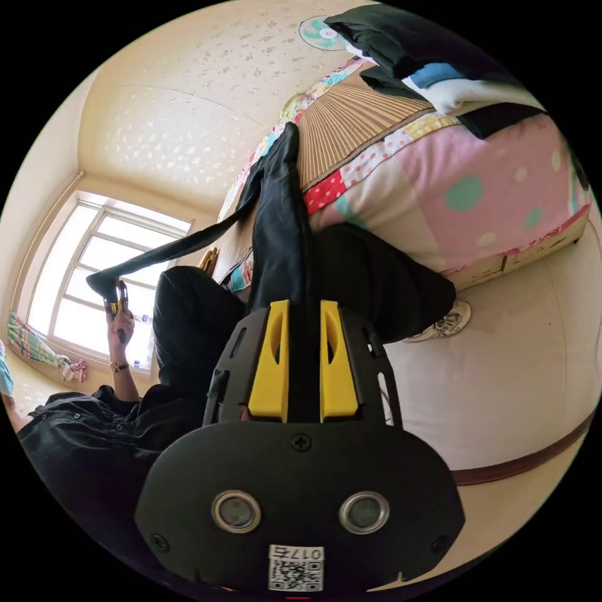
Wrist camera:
The surface at column 221, row 161 sits 132 centimetres from the camera.
The distance from the surface at column 181, row 222 to the surface at column 158, row 205 is 40 centimetres.
The camera sees the surface at column 181, row 222 at a depth of 170 centimetres.
The Euclidean distance from the surface at column 175, row 227 to the surface at column 368, row 180 measures 247 centimetres.
